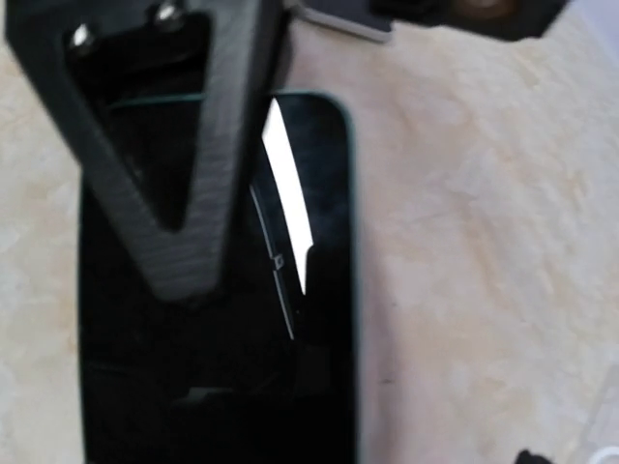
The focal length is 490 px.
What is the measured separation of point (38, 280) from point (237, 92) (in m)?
0.12

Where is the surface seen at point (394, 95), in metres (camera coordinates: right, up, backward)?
(0.057, 0.087, -0.304)

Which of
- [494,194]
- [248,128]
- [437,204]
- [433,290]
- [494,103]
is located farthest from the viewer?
[494,103]

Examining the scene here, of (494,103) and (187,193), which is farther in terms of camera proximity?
(494,103)

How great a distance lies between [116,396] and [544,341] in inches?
8.50

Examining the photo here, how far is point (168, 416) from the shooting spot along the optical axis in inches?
4.40

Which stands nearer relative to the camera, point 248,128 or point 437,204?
point 248,128

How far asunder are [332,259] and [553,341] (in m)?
0.19

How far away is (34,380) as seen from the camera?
0.16m

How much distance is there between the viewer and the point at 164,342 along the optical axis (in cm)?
11.5

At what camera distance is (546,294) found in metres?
0.26

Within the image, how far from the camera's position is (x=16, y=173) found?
0.633 feet

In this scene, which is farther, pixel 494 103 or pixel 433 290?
pixel 494 103

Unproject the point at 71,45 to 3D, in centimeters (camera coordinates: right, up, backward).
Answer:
(-5.3, 4.2, -10.2)

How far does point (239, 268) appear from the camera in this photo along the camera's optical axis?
0.12 m

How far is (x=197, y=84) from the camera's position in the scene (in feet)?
0.41

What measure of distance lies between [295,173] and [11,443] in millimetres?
131

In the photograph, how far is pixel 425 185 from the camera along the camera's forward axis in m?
0.27

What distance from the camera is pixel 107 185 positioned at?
10.8 centimetres

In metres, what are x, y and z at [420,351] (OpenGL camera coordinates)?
(0.052, -0.053, -0.215)

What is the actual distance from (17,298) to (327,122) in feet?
0.44

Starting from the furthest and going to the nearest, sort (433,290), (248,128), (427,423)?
1. (433,290)
2. (427,423)
3. (248,128)
